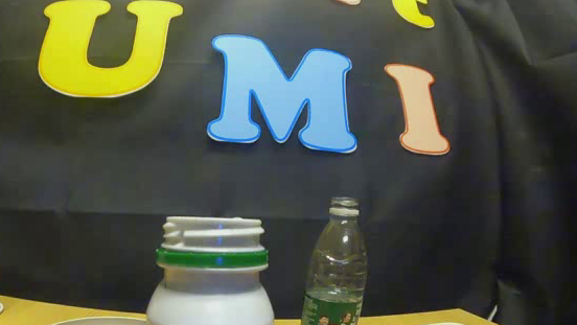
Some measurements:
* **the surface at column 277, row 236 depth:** 69 cm
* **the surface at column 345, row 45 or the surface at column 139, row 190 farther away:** The surface at column 345, row 45
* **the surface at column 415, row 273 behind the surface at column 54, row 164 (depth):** 26 cm
